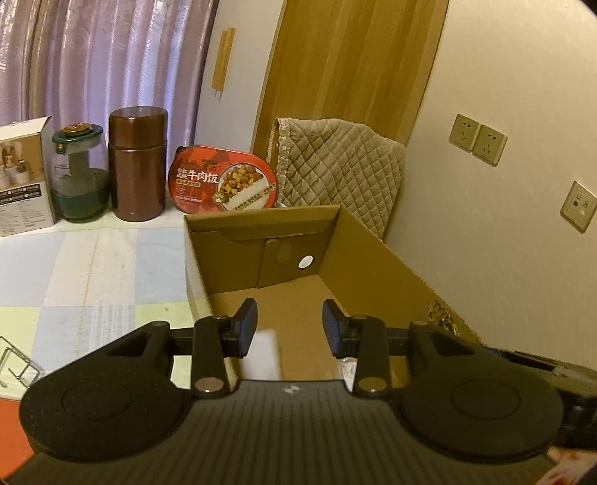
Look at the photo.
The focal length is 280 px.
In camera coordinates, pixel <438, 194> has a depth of 73.5 cm.
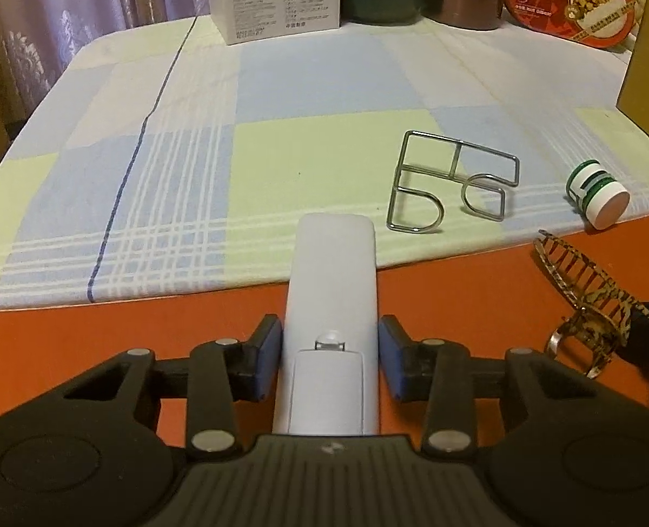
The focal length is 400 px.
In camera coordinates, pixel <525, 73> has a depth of 34.0 cm.
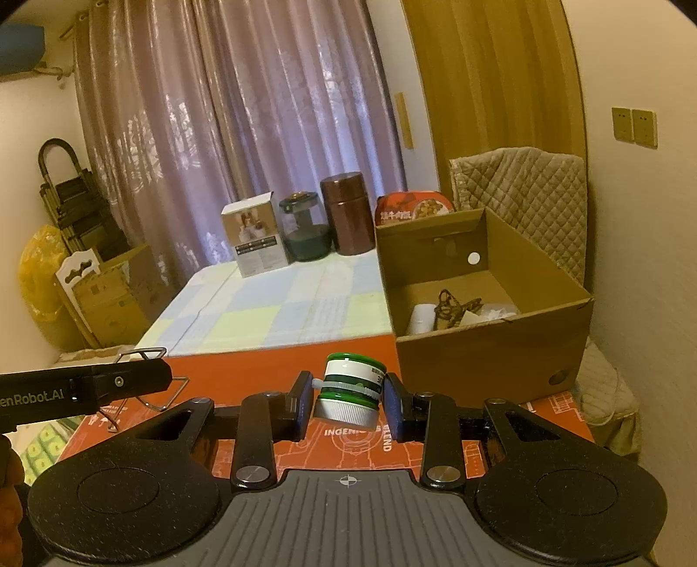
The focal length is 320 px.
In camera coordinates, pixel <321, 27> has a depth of 117.6 cm.
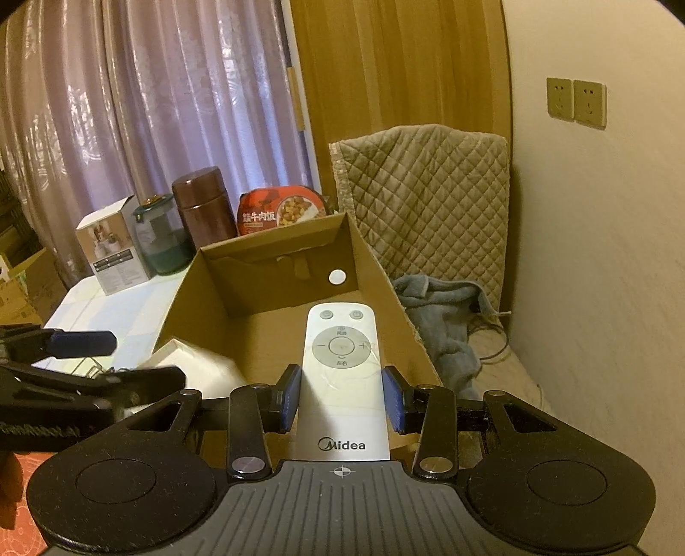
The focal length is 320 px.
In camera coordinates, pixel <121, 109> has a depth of 104.6 cm.
